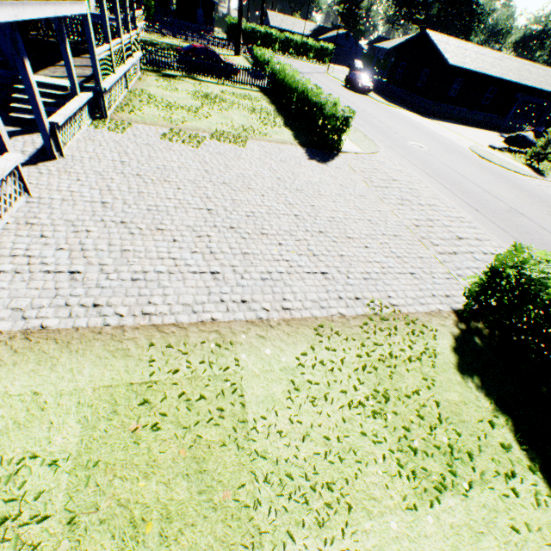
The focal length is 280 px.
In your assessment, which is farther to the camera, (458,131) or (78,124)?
(458,131)

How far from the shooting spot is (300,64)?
44.7 meters

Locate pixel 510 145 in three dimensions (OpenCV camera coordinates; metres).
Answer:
(21.17, -11.69, 24.86)

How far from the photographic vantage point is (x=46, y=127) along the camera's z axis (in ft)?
23.8

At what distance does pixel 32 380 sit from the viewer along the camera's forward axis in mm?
3604

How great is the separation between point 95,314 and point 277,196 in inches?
242

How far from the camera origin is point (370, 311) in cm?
579

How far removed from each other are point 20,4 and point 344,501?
388 inches

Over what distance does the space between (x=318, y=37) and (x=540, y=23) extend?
71.4 m

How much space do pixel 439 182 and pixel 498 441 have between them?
40.0 feet

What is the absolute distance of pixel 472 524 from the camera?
11.1 ft

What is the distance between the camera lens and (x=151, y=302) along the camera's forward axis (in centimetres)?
488

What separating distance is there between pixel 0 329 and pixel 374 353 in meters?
5.92

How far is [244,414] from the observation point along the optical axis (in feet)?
12.5

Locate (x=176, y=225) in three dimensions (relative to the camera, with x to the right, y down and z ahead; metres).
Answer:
(-2.38, -1.20, 6.66)

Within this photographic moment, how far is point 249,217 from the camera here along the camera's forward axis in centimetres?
758

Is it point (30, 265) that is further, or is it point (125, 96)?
point (125, 96)

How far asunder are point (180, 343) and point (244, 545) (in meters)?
2.59

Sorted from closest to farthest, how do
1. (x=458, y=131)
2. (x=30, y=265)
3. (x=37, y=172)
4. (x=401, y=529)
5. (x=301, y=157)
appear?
1. (x=401, y=529)
2. (x=30, y=265)
3. (x=37, y=172)
4. (x=301, y=157)
5. (x=458, y=131)

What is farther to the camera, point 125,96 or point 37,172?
point 125,96

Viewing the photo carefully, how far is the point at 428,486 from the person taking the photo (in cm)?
361

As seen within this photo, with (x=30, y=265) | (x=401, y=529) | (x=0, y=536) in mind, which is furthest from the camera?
(x=30, y=265)

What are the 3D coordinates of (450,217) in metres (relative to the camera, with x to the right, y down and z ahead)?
(6.47, -2.15, 10.18)
